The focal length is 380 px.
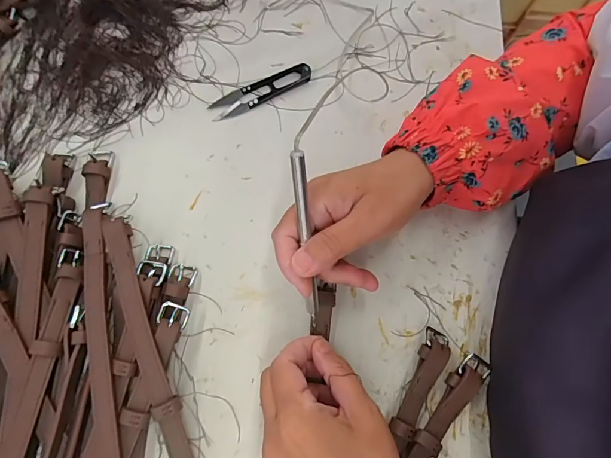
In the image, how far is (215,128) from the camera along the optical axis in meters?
0.353

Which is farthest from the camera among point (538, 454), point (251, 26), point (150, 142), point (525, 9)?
point (525, 9)

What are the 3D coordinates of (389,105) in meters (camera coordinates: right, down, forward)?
(0.080, -0.118, 0.362)

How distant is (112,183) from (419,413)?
1.042 feet

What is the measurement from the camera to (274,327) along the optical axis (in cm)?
30.6

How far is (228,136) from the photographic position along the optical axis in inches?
13.81

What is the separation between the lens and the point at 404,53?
0.377 meters

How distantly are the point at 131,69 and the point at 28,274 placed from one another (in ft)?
0.677

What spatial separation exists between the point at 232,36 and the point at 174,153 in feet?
0.453

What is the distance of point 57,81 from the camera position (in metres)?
0.358

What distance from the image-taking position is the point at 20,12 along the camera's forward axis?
1.230 ft

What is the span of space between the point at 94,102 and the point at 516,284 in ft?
1.292

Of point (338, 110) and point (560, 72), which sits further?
point (338, 110)

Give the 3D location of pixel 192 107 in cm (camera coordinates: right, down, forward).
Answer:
(-10.6, -11.4, 35.5)

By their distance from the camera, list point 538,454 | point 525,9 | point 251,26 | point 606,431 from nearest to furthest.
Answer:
point 606,431 → point 538,454 → point 251,26 → point 525,9

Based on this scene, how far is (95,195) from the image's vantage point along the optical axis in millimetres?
324

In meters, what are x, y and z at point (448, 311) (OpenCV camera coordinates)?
(0.115, 0.067, 0.305)

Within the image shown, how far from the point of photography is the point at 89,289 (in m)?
0.288

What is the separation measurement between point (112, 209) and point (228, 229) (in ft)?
0.340

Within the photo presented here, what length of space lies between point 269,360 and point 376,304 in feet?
0.318

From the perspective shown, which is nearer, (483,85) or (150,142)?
(483,85)

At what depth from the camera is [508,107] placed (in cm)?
26.9

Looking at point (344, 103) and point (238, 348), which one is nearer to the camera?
point (238, 348)
